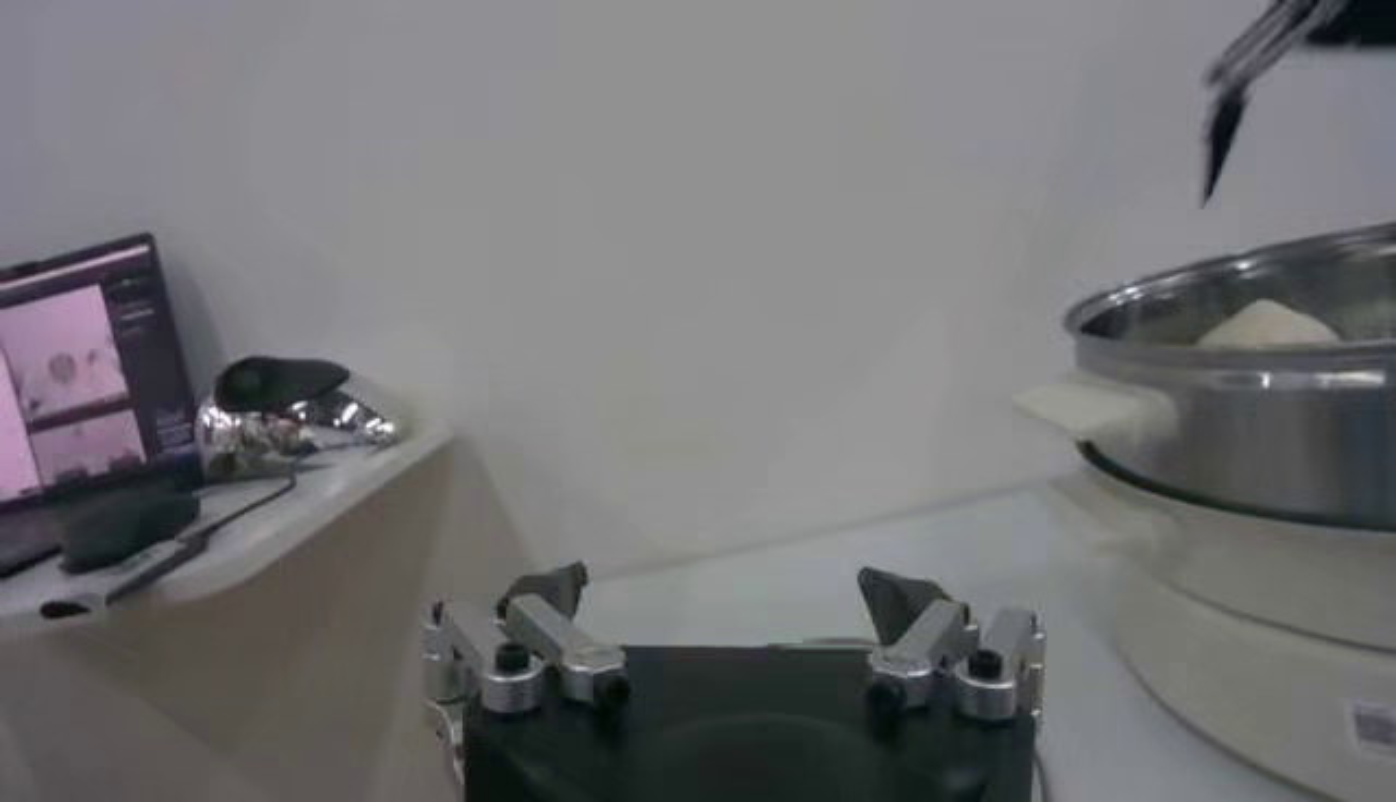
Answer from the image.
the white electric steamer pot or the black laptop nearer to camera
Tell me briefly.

The white electric steamer pot.

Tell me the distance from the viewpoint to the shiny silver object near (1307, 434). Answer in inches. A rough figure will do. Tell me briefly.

About 11 inches from the camera.

